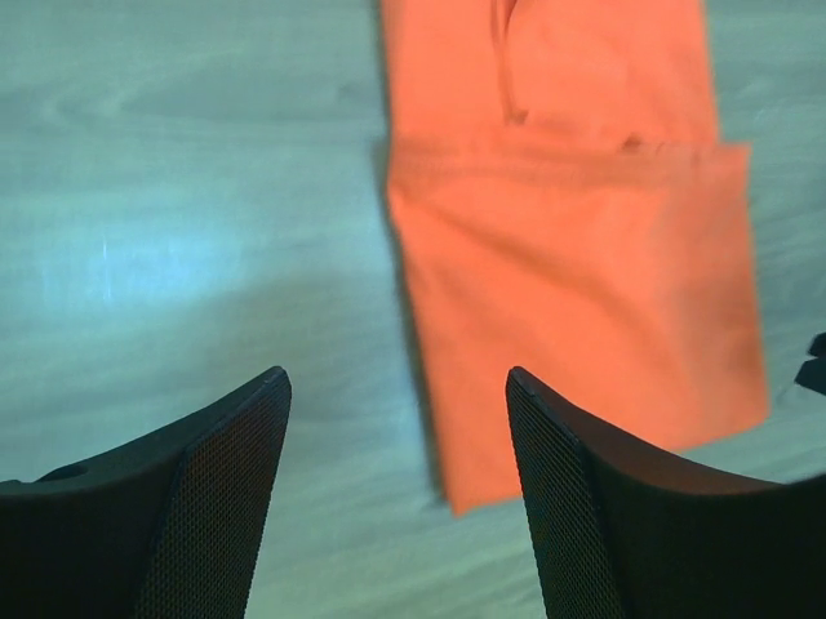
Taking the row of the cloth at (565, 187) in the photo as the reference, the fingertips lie below it.
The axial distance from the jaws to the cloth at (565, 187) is 14.6 cm.
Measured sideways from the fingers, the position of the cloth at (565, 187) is 8.7 cm right.
